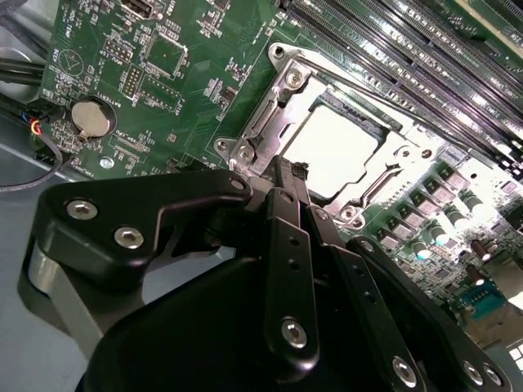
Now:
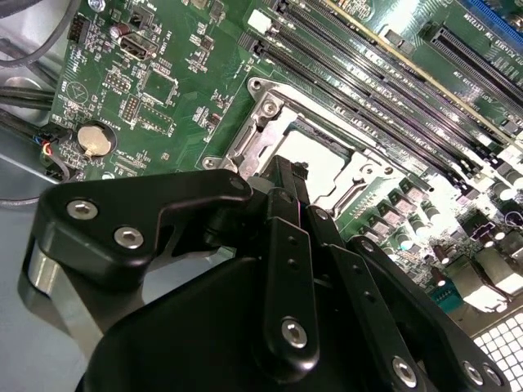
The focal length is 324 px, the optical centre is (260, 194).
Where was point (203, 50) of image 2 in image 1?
[218, 9]
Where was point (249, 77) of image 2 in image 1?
[271, 43]
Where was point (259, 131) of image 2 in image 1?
[281, 106]
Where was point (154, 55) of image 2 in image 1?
[161, 16]
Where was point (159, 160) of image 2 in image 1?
[165, 142]
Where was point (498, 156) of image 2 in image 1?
out of view
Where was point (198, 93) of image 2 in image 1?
[211, 62]
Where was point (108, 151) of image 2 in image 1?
[106, 132]
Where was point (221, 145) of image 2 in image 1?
[236, 125]
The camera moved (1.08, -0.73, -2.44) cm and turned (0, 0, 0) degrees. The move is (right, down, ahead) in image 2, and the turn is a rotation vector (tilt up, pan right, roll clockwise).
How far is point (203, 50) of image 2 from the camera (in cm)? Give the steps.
Match in image 1: (218, 9)
Lens distortion: small
Without the rotation = (218, 9) rotated by (0, 0, 0) degrees = (218, 9)
Shift in y = 9 - 50 = -41 px
Pixels from centre = 9 - 194 = -185 px
Depth = (focal length × move down - pixels from centre × move ahead) / shift = (324 × (-0.73) - (-185) × (-2.44)) / (-41) = (-236.52 - 451.4) / (-41) = -687.92 / (-41) = 16.8 cm
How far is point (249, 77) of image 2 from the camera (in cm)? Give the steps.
Match in image 1: (271, 43)
Lens distortion: small
Without the rotation = (271, 43) rotated by (0, 0, 0) degrees = (271, 43)
Shift in y = 43 - 77 = -34 px
Pixels from centre = 43 - 194 = -151 px
Depth = (focal length × move down - pixels from centre × move ahead) / shift = (324 × (-0.73) - (-151) × (-2.44)) / (-34) = (-236.52 - 368.44) / (-34) = -604.96 / (-34) = 17.8 cm
